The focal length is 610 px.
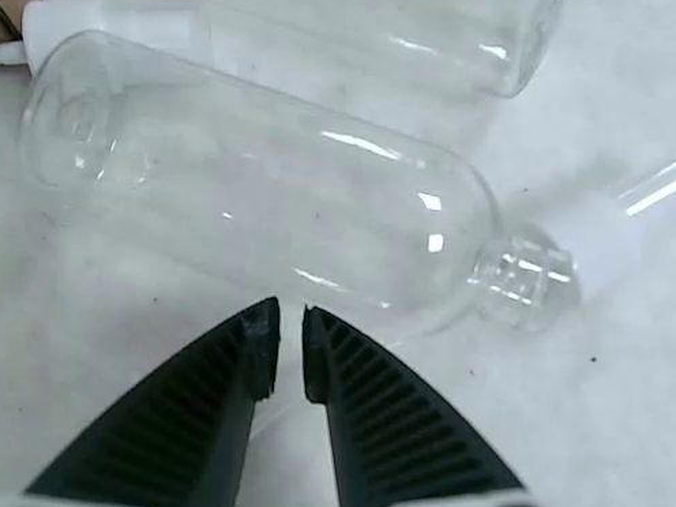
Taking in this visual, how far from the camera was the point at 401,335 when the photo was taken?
0.152 m

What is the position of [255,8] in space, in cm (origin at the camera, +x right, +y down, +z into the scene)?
(-2.3, -6.9, 17.2)

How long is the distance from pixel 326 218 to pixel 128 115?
5.9 cm

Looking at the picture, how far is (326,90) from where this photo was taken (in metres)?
0.167

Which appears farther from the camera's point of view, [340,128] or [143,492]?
[340,128]

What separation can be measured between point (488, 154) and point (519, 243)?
25 mm

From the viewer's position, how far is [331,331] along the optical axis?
0.125 metres

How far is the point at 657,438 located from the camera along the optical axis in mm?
147

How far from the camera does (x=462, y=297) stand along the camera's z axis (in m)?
0.153

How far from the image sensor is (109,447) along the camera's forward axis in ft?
0.293

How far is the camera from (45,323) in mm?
149

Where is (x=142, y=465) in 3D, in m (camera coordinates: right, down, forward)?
(-0.028, 0.030, 0.086)

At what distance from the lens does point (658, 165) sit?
0.164 metres

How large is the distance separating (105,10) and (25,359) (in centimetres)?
8.6

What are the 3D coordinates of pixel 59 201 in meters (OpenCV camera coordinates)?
(-0.071, -0.013, 0.156)

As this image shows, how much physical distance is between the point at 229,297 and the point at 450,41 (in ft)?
0.305

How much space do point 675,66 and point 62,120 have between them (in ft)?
0.549

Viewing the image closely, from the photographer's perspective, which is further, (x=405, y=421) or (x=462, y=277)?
(x=462, y=277)

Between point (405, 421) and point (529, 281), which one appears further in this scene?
point (529, 281)

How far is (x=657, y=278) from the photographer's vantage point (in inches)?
6.18

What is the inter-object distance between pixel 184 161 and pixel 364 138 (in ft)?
0.156
